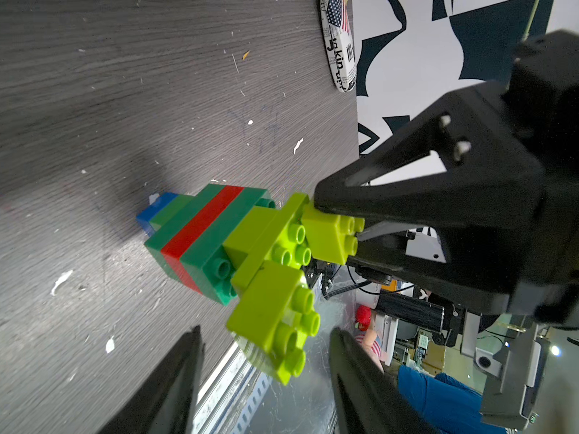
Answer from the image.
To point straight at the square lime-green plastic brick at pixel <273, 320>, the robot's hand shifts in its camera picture up.
